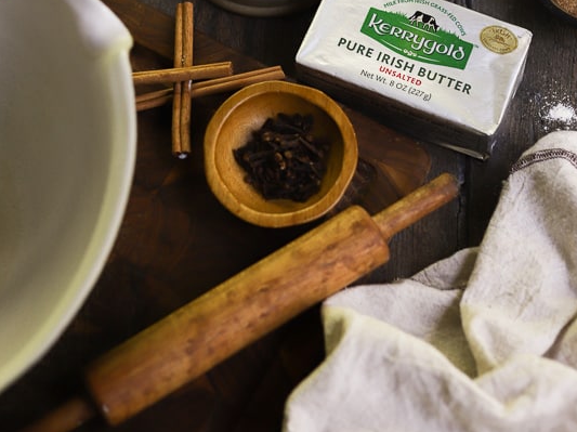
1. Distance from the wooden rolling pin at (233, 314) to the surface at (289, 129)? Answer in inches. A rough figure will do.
~4 in
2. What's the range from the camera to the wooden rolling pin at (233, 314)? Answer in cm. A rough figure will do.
~76 cm
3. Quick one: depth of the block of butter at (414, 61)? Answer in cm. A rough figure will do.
~86 cm
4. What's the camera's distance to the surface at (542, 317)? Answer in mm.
~798 mm
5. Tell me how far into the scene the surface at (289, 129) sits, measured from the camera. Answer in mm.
~838 mm
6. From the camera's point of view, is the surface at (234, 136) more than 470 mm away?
Yes
